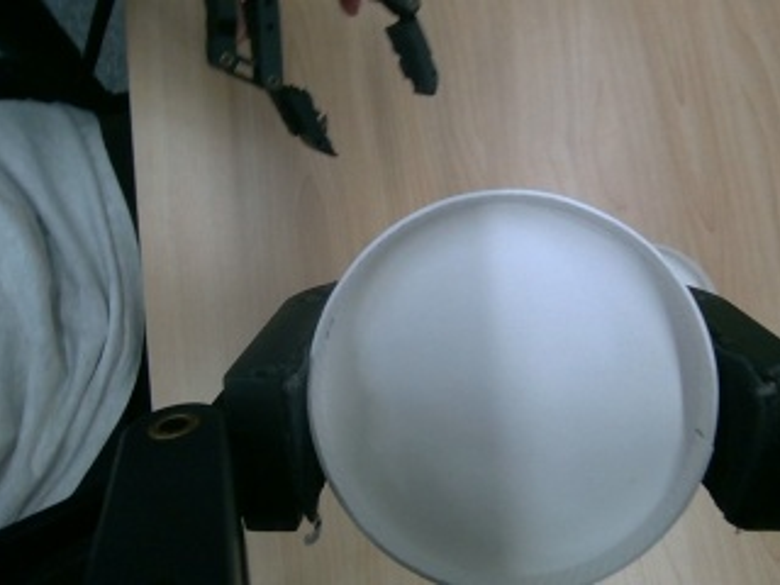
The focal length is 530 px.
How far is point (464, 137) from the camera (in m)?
0.391
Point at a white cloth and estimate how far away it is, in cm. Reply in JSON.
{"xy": [40, 249], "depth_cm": 36.4}
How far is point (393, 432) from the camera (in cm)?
7.9
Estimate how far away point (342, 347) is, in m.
0.079
